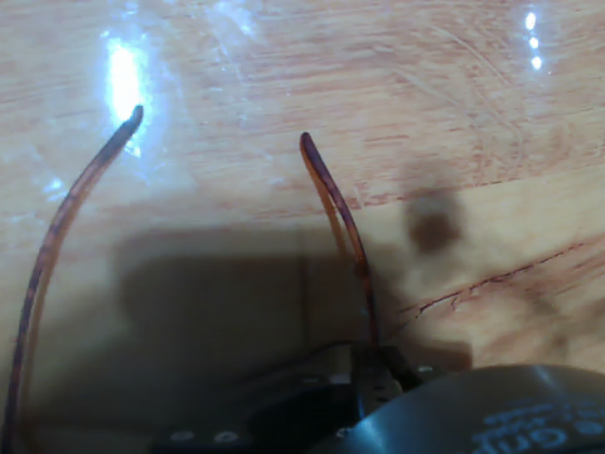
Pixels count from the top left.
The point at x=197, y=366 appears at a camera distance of 21.8 centimeters.
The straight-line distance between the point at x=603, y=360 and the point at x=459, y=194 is 10.5 centimeters.
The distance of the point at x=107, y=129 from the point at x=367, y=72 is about 10.0 centimeters.
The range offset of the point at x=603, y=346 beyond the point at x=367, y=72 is 3.9 centimeters.
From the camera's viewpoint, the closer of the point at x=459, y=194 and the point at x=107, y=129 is the point at x=107, y=129.
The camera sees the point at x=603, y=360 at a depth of 26.3 centimeters.
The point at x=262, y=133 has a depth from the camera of 21.5 centimeters.
